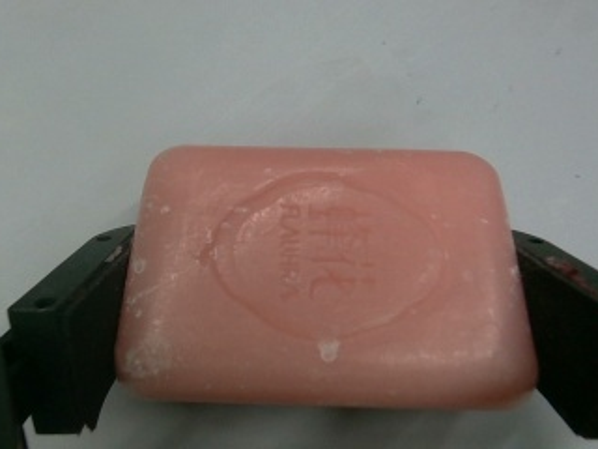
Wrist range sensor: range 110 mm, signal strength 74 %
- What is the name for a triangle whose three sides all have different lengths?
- A scalene triangle
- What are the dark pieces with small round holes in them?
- They are the jaws of a gripper.
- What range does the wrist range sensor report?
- The wrist range sensor reports a range of 110 mm.
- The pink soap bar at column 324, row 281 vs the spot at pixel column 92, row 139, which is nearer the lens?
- the pink soap bar at column 324, row 281
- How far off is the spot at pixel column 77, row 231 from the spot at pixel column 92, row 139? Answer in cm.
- roughly 3.0 cm
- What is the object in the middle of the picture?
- It is a bar of soap.
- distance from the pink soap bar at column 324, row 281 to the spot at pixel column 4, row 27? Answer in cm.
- roughly 14.8 cm
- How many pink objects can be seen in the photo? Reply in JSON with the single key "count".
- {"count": 1}
